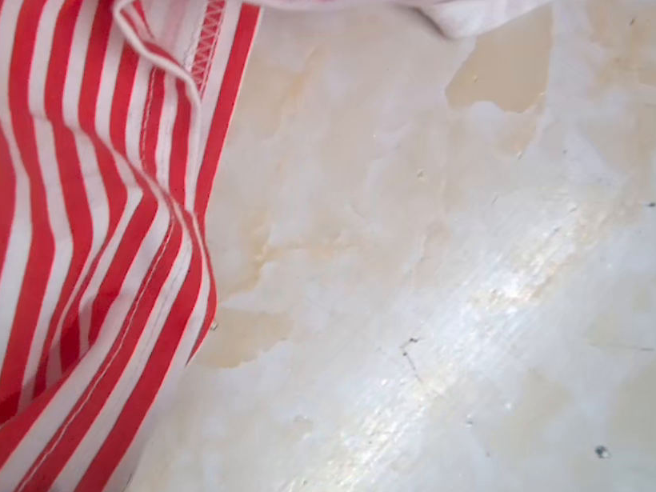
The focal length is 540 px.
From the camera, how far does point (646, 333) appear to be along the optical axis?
0.649 feet

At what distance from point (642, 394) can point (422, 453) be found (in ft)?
0.231

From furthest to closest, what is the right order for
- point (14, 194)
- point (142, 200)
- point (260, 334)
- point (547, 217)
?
point (547, 217) > point (260, 334) > point (142, 200) > point (14, 194)

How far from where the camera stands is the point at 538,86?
0.621ft

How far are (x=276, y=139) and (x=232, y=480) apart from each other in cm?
9.7

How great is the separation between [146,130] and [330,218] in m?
0.061

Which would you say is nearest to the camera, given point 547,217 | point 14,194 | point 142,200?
point 14,194

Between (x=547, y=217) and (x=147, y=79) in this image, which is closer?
(x=147, y=79)

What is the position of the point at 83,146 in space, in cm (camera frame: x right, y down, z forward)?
(-6.1, -2.3, 12.4)

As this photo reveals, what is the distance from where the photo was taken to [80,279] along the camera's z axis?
0.120 meters

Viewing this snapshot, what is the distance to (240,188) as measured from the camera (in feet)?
0.530

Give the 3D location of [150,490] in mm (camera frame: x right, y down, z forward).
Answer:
(-53, 68, 152)

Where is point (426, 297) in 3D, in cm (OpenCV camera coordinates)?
(2.7, 1.4, 17.8)

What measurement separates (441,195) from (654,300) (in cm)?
7.3

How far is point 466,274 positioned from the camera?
0.182m

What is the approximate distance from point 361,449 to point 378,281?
0.157 ft

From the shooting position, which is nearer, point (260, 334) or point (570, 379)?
point (260, 334)

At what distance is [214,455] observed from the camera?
0.519 feet

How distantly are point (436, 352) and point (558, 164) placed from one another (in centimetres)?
6.6

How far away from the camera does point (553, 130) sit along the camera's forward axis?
19.0cm

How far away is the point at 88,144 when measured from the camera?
0.125 metres

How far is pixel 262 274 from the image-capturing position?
16.3 centimetres

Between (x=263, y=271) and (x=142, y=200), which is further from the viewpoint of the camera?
(x=263, y=271)
